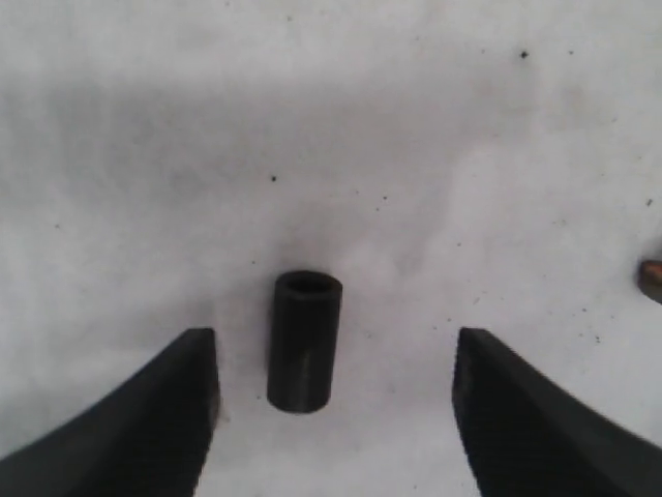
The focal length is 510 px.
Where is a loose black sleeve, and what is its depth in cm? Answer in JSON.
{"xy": [305, 343], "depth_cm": 12.8}
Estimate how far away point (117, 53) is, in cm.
10.8
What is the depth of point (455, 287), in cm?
16.4
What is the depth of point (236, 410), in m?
0.15
